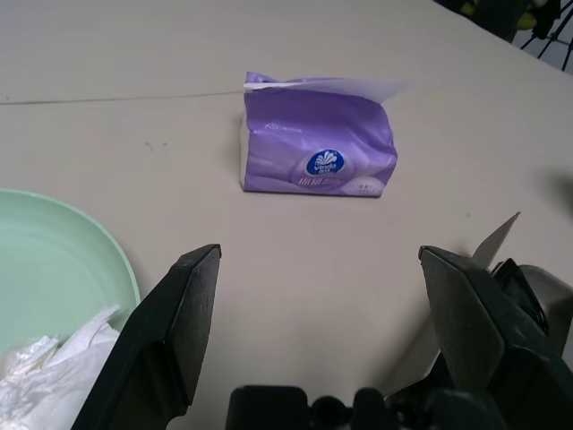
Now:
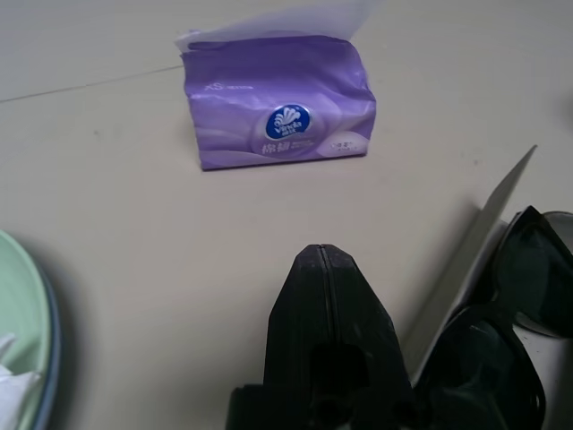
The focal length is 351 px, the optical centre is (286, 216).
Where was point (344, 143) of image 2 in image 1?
[365, 186]
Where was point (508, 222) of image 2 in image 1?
[490, 269]
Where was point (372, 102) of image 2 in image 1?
[394, 156]
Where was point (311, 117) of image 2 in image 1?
[344, 162]
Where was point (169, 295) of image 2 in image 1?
[218, 293]
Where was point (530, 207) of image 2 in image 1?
[510, 259]
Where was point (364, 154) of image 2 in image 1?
[379, 196]
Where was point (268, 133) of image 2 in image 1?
[307, 170]
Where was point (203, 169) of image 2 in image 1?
[244, 190]
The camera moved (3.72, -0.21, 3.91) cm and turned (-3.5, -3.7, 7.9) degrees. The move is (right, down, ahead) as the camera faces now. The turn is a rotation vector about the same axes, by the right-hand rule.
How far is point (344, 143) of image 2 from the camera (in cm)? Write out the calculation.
Same point in image 1: (365, 186)
Lens distortion: small
With the camera's turn undone = (365, 186) rotated by (3.5, 3.7, -7.9) degrees = (383, 151)
Disparity in x = 383 - 344 = 39 px
Pixels from centre = 383 - 286 = 97 px
Depth = (focal length × move right - pixels from centre × move ahead) / disparity = (351 × 3.72 - 97 × 3.91) / 39 = (1305.72 - 379.27) / 39 = 926.45 / 39 = 23.8 cm
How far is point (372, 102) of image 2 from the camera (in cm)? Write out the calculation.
Same point in image 1: (394, 156)
Lens distortion: small
With the camera's turn undone = (394, 156) rotated by (3.5, 3.7, -7.9) degrees = (410, 116)
Disparity in x = 410 - 372 = 38 px
Pixels from centre = 410 - 286 = 124 px
Depth = (focal length × move right - pixels from centre × move ahead) / disparity = (351 × 3.72 - 124 × 3.91) / 38 = (1305.72 - 484.84) / 38 = 820.88 / 38 = 21.6 cm
